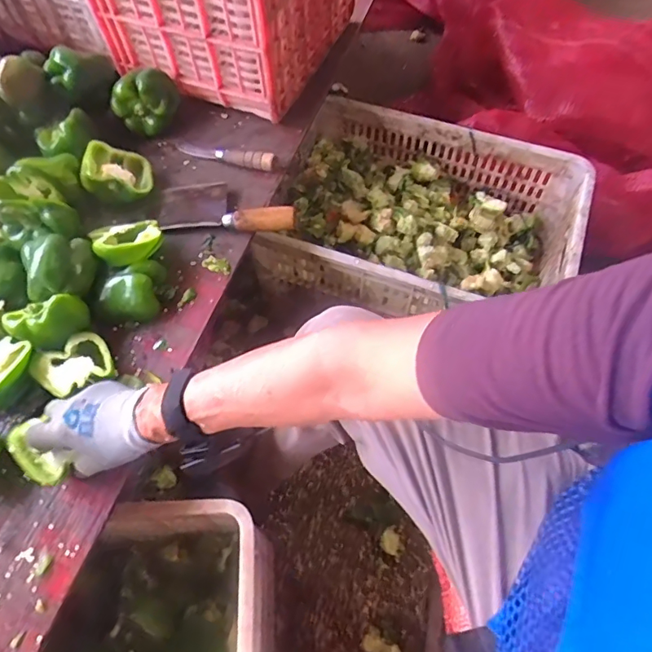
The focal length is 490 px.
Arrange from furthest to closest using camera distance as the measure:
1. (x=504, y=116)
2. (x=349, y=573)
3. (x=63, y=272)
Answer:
1. (x=504, y=116)
2. (x=349, y=573)
3. (x=63, y=272)

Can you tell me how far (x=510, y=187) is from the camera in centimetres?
95.8

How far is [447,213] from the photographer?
0.92 meters

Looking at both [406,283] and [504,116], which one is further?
[504,116]

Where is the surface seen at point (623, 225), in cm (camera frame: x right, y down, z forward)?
(59.7, -20.2, 99.2)

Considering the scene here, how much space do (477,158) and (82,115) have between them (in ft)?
2.21

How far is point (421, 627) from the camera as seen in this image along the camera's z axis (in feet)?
2.53

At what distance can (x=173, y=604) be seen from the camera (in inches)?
26.12

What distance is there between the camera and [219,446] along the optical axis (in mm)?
471

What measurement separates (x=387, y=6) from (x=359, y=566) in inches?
51.39

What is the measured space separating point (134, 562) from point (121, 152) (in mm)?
618

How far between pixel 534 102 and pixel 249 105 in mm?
743

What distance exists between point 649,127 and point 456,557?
4.093 feet

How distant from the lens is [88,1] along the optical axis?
2.445 feet

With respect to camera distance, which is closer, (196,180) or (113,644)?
(113,644)

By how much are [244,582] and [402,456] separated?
0.23 meters

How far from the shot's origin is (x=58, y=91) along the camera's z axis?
73.6 cm

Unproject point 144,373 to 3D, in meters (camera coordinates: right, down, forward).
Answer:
(-0.220, 0.058, 0.600)

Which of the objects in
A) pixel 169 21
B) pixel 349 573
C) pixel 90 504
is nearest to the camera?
pixel 90 504

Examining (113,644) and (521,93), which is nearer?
(113,644)

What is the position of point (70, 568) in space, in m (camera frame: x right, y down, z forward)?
(-0.255, 0.242, 0.493)

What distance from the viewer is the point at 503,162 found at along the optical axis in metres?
0.92

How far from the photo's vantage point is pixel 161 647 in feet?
2.06
